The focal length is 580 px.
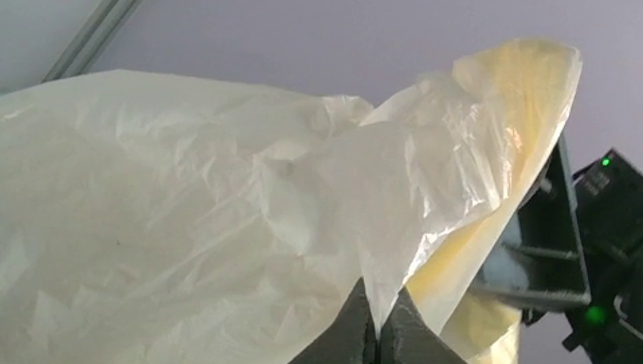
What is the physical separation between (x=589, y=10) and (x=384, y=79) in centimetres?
27.8

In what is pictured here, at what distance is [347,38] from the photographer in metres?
0.82

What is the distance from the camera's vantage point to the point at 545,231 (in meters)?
0.29

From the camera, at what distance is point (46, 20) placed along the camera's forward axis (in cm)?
85.6

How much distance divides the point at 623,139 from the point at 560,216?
490mm

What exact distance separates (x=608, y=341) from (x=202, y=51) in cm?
71.2

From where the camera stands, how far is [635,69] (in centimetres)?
68.9

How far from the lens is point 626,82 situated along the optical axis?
693mm

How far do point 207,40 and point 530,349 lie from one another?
0.65 metres

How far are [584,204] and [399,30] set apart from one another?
0.49 meters

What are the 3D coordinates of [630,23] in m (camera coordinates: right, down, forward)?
(0.383, -0.197, 0.688)

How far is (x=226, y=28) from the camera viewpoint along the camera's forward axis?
87.7 centimetres

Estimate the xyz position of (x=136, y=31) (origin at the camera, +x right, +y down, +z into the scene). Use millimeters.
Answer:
(-276, -225, 925)

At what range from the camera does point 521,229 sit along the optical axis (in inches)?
11.36

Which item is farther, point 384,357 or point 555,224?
point 555,224

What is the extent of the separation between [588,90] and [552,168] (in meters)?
0.47

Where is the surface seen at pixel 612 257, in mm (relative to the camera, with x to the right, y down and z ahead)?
(184, 47, 343)

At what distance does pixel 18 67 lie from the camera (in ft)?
2.93

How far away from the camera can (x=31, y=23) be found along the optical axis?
0.84 m
